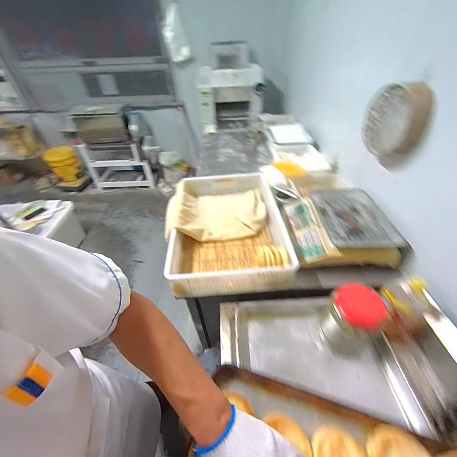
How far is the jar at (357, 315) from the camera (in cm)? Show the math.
Opposite edges: (368, 286), (339, 356)
Actual size ≈ 19.6 cm
Apparent size = √((368 − 339)² + (356 − 286)²) = 76 px
Focal length ≈ 220 px
Depth = focal length × actual size / apparent size = 220 × 19.6 / 76 = 56.7 cm
